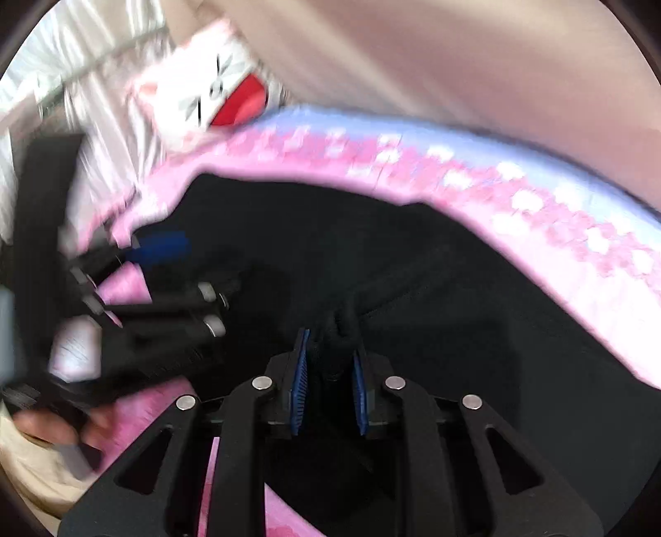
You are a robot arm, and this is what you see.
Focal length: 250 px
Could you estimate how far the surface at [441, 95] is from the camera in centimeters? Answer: 28.6 cm
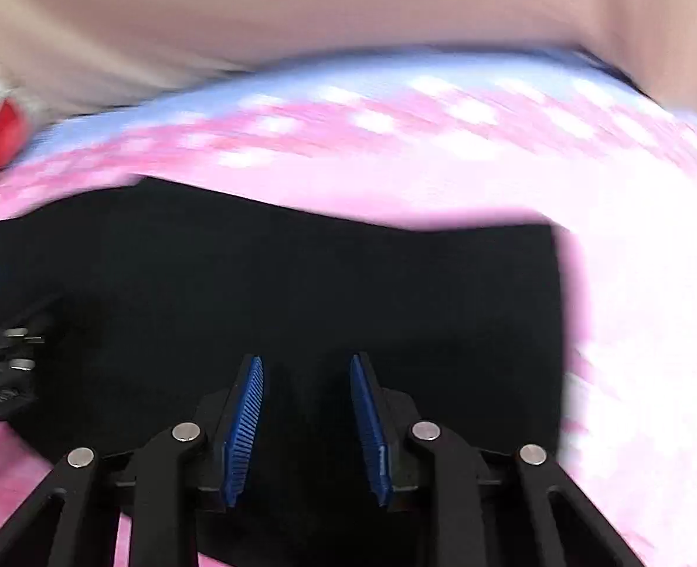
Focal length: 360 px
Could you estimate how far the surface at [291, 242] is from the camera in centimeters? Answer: 18.9 cm
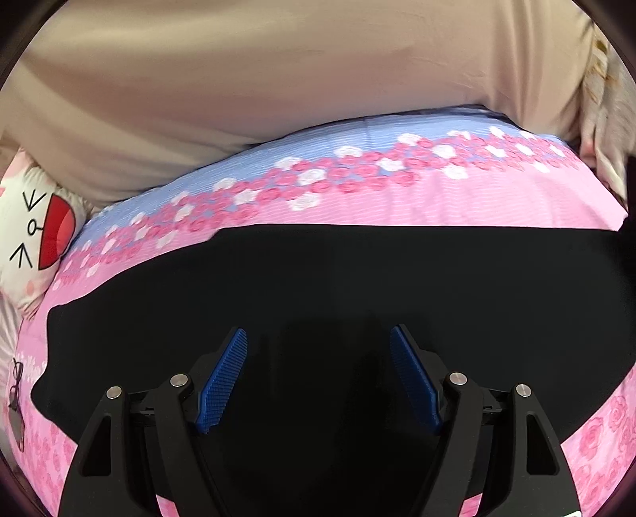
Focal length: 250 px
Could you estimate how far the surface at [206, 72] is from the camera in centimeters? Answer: 21.6 cm
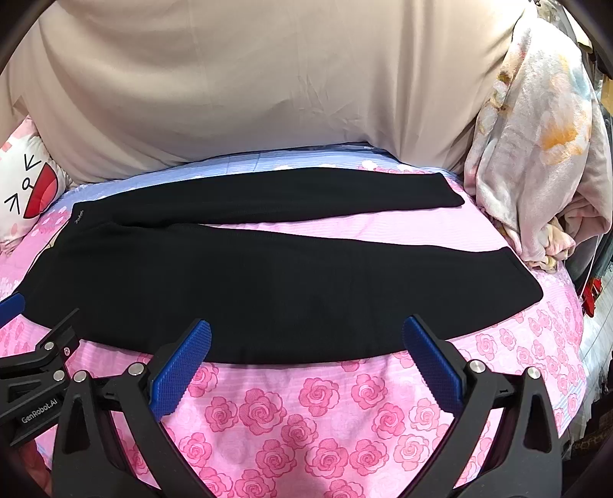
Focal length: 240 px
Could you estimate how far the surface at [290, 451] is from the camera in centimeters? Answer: 12.8 cm
